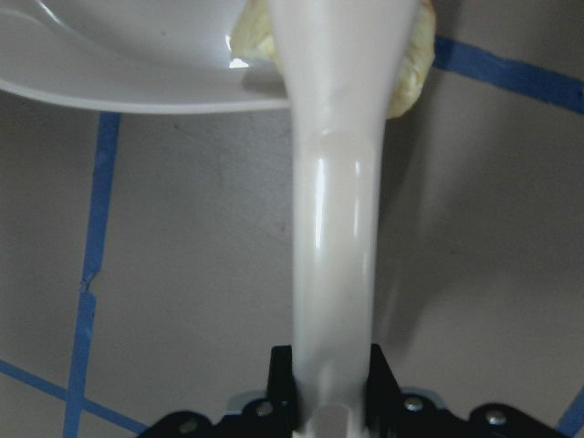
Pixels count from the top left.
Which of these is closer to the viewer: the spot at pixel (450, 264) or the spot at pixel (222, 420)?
the spot at pixel (222, 420)

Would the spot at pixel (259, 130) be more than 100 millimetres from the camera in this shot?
yes

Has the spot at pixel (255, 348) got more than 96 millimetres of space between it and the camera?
yes

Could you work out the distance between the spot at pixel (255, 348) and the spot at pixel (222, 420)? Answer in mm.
110 millimetres

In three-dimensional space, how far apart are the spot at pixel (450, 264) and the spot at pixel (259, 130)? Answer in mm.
103 millimetres

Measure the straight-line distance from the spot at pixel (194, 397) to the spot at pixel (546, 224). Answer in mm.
199 millimetres

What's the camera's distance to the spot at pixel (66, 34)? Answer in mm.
177 millimetres

